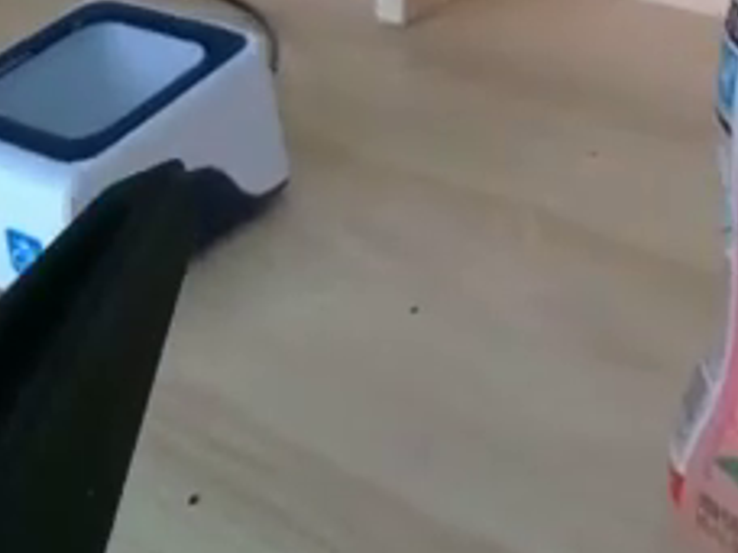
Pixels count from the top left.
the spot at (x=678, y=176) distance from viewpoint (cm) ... 42.3
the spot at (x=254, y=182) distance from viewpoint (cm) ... 42.7
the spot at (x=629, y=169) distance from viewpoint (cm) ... 43.2
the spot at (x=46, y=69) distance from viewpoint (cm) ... 41.4
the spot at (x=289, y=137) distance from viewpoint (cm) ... 48.3
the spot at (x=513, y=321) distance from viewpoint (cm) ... 36.2
